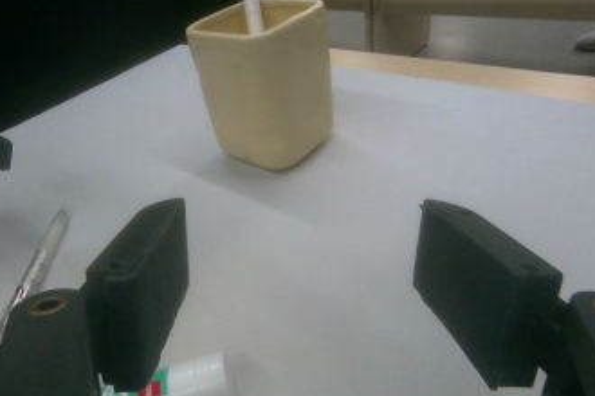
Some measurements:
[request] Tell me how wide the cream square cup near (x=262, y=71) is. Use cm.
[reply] Roughly 9.7 centimeters.
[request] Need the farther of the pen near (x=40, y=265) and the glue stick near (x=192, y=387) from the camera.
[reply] Probably the pen.
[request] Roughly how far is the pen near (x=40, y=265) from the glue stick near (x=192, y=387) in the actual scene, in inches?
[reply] roughly 6.6 inches
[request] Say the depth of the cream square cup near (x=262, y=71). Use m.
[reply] Estimated at 0.260 meters.
